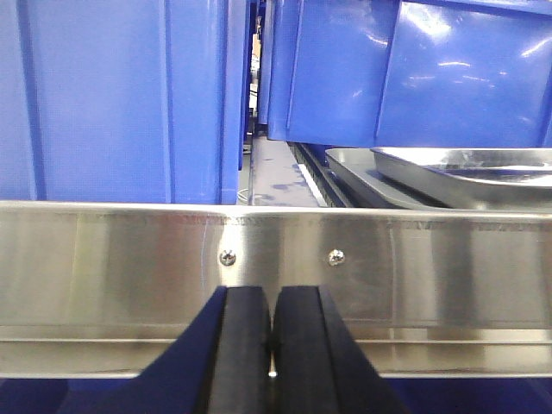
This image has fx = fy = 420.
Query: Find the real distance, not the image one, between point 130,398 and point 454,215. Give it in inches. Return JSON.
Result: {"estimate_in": 8.0}
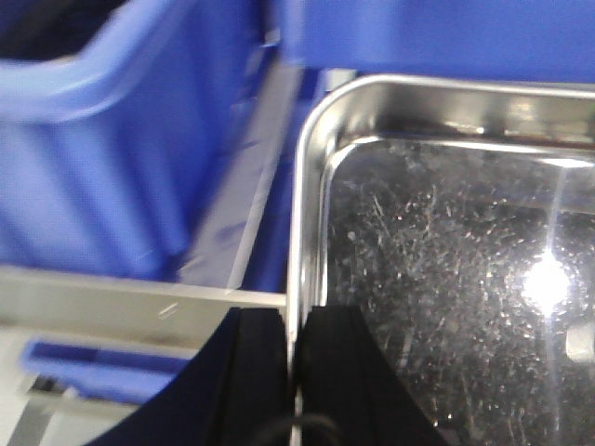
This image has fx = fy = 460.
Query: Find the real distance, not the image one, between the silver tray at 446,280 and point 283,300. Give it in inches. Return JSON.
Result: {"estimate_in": 4.6}
